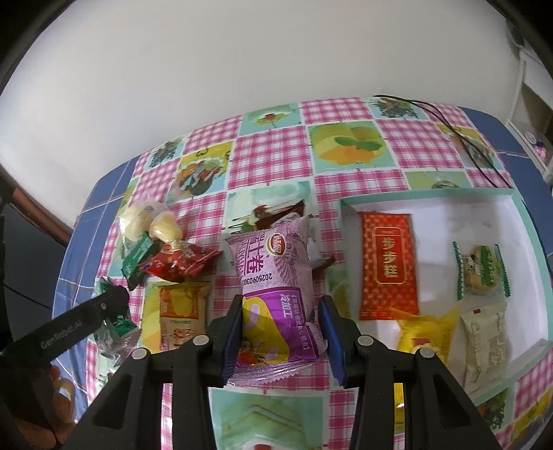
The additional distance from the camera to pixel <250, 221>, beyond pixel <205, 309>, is 0.041 metres.
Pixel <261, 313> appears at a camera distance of 0.099 metres.
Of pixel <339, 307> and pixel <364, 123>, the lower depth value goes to pixel <339, 307>.
